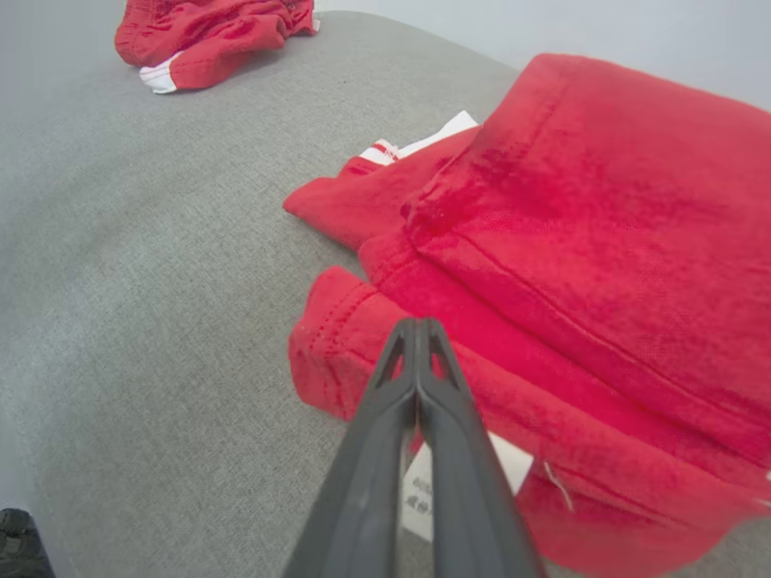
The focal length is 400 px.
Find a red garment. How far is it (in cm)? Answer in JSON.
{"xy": [205, 34], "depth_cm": 32.7}
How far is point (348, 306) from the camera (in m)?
0.120
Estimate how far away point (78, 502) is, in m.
0.135
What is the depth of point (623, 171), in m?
0.125
